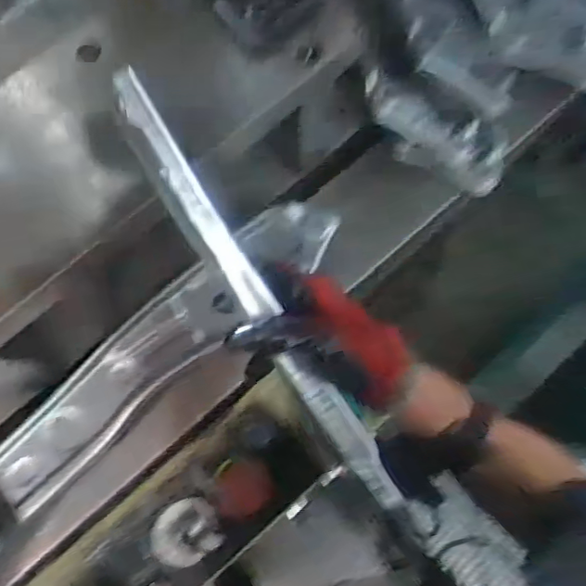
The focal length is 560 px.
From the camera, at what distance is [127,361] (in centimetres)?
58.4

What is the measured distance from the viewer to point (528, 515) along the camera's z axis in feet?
1.43

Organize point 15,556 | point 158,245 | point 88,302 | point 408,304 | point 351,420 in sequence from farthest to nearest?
point 408,304, point 15,556, point 88,302, point 158,245, point 351,420

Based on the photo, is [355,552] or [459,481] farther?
[355,552]

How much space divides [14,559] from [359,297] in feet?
1.93

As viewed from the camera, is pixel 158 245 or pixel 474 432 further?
pixel 158 245

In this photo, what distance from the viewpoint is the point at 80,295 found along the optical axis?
551 millimetres

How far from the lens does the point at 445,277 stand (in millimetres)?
728

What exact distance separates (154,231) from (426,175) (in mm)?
355

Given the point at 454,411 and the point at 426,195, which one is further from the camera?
the point at 426,195

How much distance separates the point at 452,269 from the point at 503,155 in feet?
0.48

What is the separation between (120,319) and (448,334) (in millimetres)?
494

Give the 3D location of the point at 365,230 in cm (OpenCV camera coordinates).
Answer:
(11.0, -9.5, 85.5)

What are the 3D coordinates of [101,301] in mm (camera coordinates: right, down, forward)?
(-188, 9, 554)

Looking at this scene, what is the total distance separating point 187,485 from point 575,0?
67.5 cm

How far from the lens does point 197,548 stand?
0.61m

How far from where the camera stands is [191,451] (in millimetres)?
636

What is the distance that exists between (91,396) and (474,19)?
0.60 m

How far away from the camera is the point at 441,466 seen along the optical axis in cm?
45.3

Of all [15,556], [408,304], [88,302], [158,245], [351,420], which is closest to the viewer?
[351,420]

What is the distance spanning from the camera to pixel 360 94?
2.031 ft

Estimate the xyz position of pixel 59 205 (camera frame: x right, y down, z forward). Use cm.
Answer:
(-20.8, -7.8, 50.4)

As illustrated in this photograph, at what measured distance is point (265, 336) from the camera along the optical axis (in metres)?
0.38
